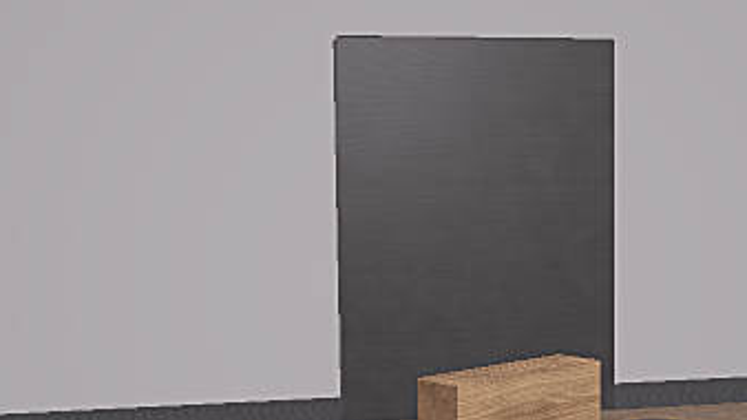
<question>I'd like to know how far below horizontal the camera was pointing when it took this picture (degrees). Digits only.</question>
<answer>1</answer>
